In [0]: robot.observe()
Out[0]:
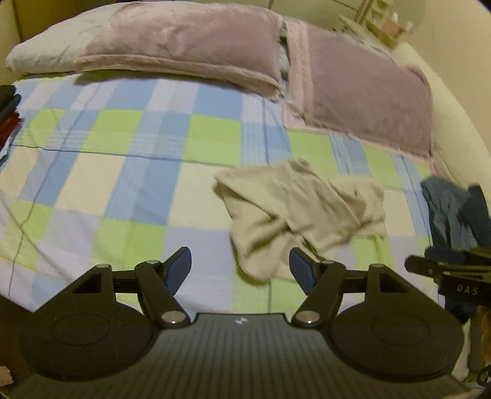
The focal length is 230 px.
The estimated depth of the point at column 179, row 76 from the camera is 26.7 inches.
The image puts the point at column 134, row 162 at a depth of 20.2 inches.
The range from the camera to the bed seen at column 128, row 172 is 19.6 inches.
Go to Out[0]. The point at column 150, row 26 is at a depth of 21.6 inches.
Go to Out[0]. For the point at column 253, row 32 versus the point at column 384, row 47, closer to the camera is the point at column 253, row 32.
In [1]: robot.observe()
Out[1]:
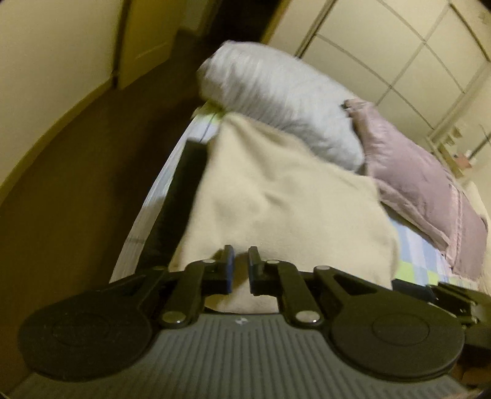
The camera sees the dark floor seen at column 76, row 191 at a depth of 31.9 inches.
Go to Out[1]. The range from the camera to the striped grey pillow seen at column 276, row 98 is 21.0 inches.
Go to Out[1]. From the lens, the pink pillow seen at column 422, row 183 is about 25.1 inches away.
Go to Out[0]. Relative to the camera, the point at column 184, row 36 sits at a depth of 22.7 inches.
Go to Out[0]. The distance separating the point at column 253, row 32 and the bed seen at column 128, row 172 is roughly 23.3 inches.
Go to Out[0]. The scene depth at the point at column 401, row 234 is 21.9 inches.
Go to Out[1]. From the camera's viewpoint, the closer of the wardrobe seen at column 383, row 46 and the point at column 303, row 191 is the point at column 303, row 191.
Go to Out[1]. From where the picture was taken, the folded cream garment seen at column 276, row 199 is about 7.7 inches away.
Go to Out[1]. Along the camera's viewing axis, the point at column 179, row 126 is 49.3 inches out.
